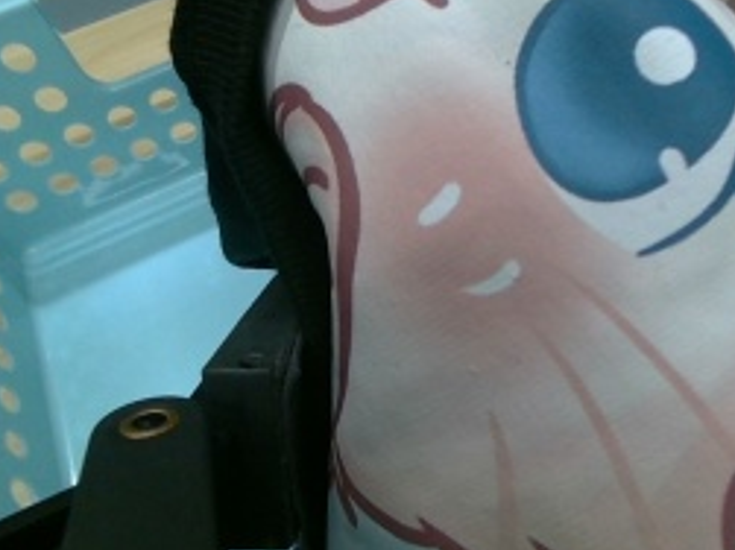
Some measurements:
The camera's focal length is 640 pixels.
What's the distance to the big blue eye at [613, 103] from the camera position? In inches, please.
That's 2.0 in.
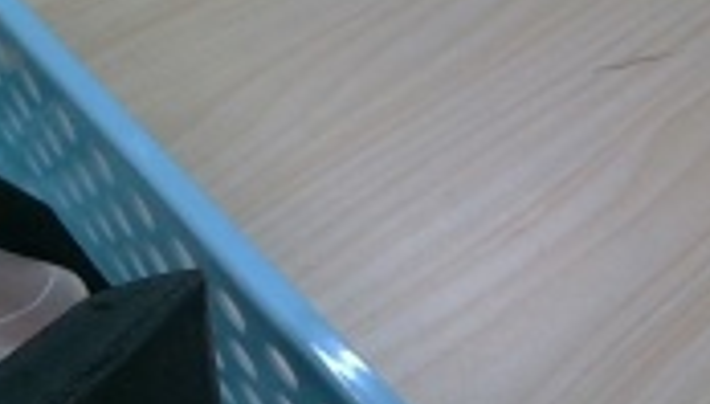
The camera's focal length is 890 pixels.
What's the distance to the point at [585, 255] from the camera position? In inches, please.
That's 9.8 in.
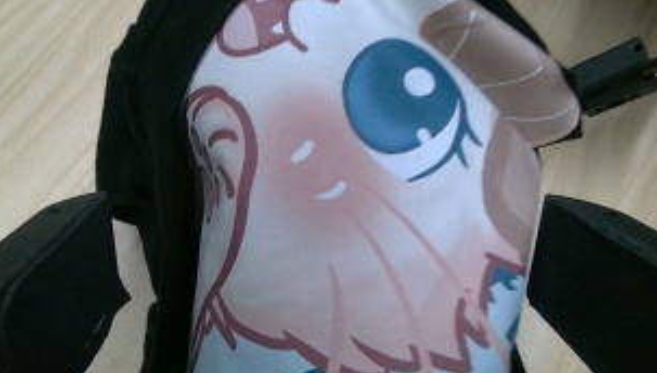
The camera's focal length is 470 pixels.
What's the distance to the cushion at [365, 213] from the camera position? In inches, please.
That's 2.9 in.
